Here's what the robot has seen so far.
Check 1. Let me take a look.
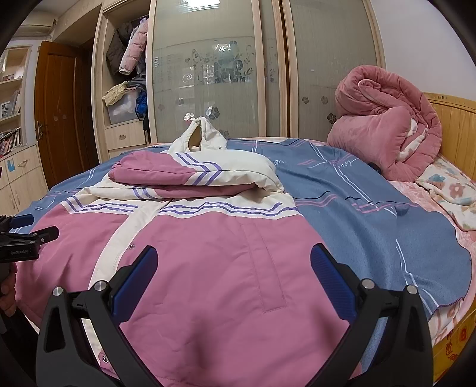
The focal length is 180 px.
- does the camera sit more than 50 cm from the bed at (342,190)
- Nope.
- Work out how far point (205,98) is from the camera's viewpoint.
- 108.9 cm.
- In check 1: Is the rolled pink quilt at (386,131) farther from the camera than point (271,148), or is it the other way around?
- Point (271,148).
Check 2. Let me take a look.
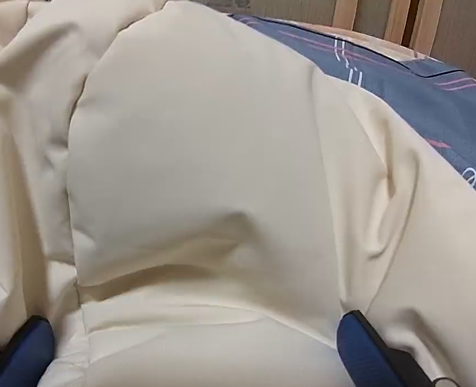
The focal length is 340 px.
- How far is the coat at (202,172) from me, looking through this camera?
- 8.6 cm.
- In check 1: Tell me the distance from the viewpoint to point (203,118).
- 72.5 cm.
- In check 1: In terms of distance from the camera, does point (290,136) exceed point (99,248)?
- Yep.
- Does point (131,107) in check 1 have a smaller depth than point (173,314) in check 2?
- Nope.
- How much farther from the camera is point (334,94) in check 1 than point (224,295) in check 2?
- 90.5 cm.
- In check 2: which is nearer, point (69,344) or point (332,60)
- Point (69,344).
